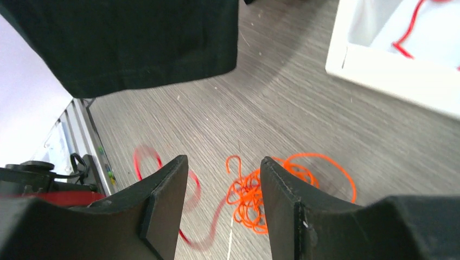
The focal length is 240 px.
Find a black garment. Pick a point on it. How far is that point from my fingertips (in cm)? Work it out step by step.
Where the fingertips would meet: pixel (222, 161), depth ≈ 14.9 cm
Black garment: pixel (114, 45), depth ≈ 17.8 cm
Ahead = object depth − fingertip depth = 17.8 − 14.9 = 2.9 cm
Right of the fingertips ≈ -8.3 cm
Down from the fingertips ≈ -8.5 cm
Distance = √(ahead² + right² + down²) = √(2.9² + (-8.3)² + (-8.5)²) = 12.2 cm
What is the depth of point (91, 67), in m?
0.183
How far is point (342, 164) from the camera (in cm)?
20.7
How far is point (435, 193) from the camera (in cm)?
16.8
